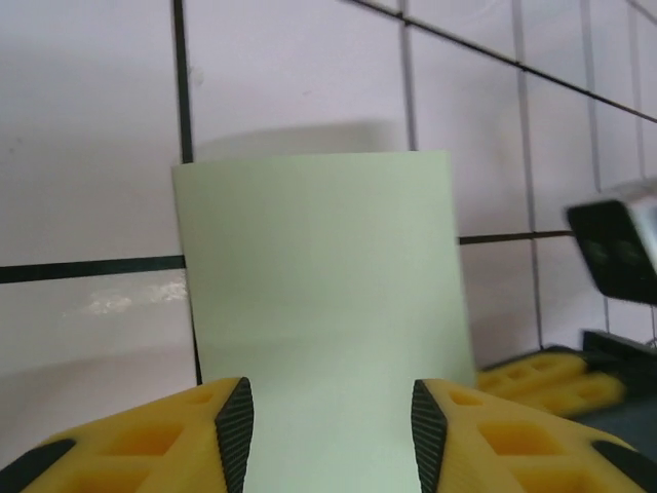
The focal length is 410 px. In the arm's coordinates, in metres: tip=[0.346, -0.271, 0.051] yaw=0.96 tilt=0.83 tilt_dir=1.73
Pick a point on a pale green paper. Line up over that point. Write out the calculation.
Pale green paper: at (322, 257)
Spot straight below the gripper: (247, 365)
Error right in the picture ≈ 0.024 m
Error up in the picture ≈ 0.034 m
Picture right, in the arm's axes = (cos(yaw), sin(yaw)) = (cos(0.96), sin(0.96)) = (0.574, 0.819)
Picture up, in the arm's axes = (-sin(yaw), cos(yaw)) = (-0.819, 0.574)
Move = error right × picture right + error up × picture up = 0.024 × (0.574, 0.819) + 0.034 × (-0.819, 0.574) = (-0.014, 0.039) m
New position = tip + move = (0.346, -0.271) + (-0.014, 0.039) = (0.332, -0.232) m
Length of the move = √((-0.014)² + 0.039²) = 0.041 m
Lined up before moving (within 0.02 m)? 0.041 ≥ 0.02, so no
